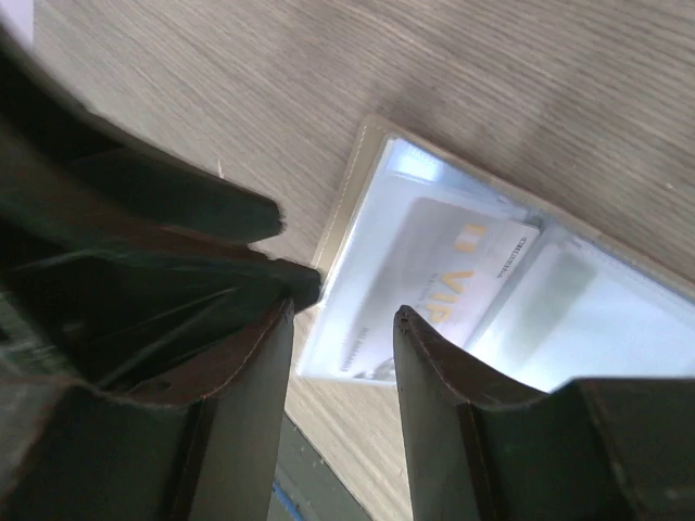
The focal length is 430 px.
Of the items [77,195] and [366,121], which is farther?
[366,121]

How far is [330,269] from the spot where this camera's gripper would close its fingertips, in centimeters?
7.8

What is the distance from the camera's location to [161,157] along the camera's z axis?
5.78 inches

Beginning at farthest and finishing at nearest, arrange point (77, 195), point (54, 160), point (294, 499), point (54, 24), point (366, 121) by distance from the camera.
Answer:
point (54, 24) > point (294, 499) > point (366, 121) > point (54, 160) > point (77, 195)

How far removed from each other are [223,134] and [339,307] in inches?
5.77

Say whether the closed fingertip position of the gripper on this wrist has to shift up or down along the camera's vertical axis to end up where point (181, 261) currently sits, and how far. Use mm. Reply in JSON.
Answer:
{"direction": "up", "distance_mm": 18}

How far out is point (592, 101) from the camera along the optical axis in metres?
0.139

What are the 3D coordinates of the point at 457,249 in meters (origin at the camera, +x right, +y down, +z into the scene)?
(0.043, -0.004, 0.169)

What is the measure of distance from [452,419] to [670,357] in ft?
0.358

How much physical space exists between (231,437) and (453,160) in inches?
5.42

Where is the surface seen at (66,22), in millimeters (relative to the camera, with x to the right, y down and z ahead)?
(-242, -204, 361)

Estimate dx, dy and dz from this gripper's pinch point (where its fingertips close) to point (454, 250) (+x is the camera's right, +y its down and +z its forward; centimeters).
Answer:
(4.5, -2.2, 2.0)

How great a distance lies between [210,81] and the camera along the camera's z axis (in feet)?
0.849

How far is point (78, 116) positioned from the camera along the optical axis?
0.416 ft

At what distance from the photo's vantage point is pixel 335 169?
21.2 centimetres

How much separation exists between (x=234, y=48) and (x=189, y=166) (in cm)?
12.0

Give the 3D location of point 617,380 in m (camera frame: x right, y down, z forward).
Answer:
(0.023, 0.010, 0.035)

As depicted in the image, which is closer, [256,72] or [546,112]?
[546,112]

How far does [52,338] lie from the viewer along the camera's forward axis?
9.6 cm

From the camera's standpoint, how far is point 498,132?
159mm

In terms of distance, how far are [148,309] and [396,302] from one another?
0.099 meters

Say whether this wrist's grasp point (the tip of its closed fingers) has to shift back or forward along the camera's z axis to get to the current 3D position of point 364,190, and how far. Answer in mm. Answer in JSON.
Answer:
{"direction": "forward", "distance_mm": 51}

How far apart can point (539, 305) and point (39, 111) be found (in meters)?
0.172

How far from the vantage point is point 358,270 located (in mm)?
184

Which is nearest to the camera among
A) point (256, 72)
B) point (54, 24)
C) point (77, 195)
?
point (77, 195)

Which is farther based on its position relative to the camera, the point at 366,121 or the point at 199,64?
the point at 199,64

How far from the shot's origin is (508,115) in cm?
15.6
